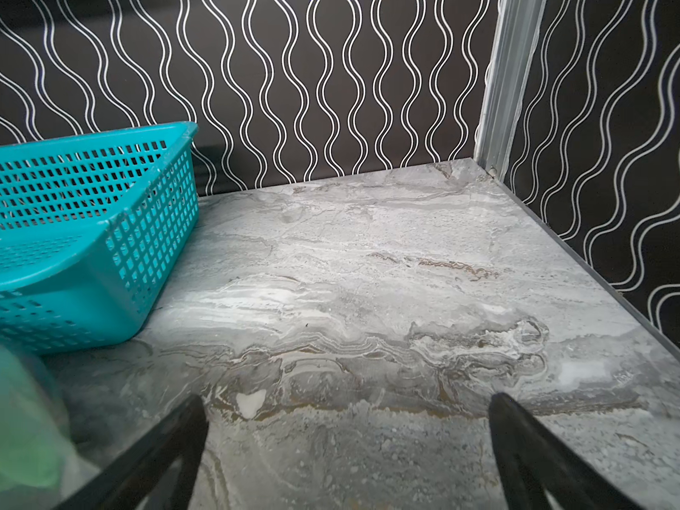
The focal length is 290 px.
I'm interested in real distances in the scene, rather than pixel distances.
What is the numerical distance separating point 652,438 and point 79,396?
38.8cm

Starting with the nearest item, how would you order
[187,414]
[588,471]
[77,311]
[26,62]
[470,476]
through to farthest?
[588,471] < [187,414] < [470,476] < [77,311] < [26,62]

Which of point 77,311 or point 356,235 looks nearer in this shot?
point 77,311

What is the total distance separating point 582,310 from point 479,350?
99 mm

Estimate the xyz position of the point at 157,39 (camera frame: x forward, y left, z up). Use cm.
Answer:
(38.0, 23.8, 26.4)

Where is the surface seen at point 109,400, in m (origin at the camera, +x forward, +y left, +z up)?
(0.222, 0.172, -0.101)

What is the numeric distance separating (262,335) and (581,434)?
0.753 ft

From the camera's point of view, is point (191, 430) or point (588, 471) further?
point (191, 430)

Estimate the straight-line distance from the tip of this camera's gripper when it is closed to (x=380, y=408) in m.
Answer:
0.110

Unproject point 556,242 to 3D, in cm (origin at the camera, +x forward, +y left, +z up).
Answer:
(28.8, -22.7, 1.2)

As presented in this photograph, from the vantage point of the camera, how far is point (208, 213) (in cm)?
40.5

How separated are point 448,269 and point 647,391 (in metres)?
0.153

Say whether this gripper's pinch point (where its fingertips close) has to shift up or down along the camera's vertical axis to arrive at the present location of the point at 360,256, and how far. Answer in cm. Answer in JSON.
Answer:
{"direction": "up", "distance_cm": 4.8}

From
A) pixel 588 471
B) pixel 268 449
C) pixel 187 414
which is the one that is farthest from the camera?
pixel 268 449

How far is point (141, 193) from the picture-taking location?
229mm

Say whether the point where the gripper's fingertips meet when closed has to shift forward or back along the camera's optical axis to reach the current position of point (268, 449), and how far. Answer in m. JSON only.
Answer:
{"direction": "forward", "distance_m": 0.088}

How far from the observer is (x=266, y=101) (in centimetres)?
42.9

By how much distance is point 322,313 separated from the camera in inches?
10.08

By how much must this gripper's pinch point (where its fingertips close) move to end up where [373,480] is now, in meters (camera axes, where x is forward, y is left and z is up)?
(0.069, -0.015, -0.071)

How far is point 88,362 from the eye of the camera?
25.0cm

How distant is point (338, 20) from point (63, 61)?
1.199ft

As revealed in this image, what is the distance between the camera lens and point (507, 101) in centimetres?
41.5

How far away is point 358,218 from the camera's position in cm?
36.1

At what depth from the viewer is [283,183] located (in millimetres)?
497

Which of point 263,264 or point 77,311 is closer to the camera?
point 77,311

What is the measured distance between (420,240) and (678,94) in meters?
0.227

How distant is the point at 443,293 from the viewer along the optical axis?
0.840 feet
